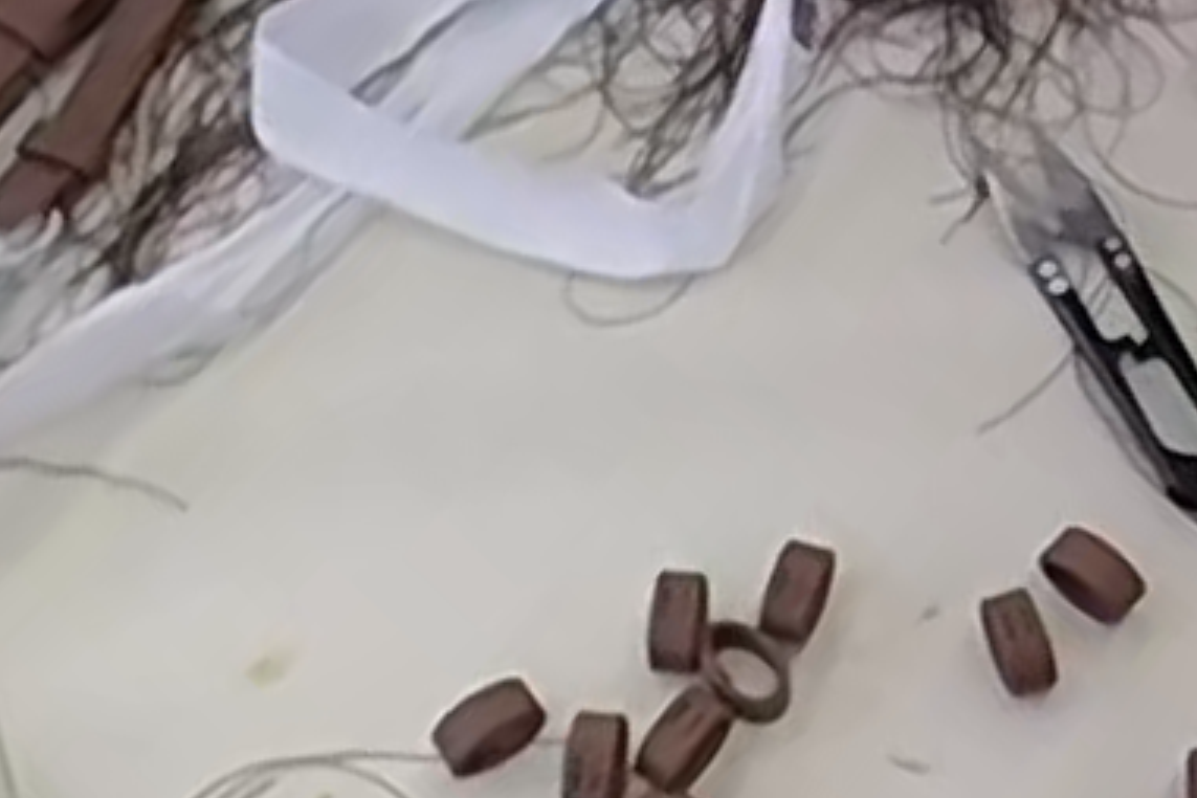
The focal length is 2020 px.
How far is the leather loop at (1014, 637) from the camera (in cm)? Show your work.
Endpoints: (1003, 591), (1036, 699)
Physical size ≈ 2.3 cm
Apparent size = √((1036 - 1003)² + (699 - 591)²) = 113 px
Distance from the camera = focal length × physical size / apparent size = 2020 × 2.3 / 113 = 41.1 cm
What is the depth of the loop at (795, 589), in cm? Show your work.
Endpoints: (814, 543), (778, 646)
Physical size ≈ 2.2 cm
Apparent size = √((814 - 778)² + (646 - 543)²) = 109 px
Distance from the camera = focal length × physical size / apparent size = 2020 × 2.2 / 109 = 40.8 cm
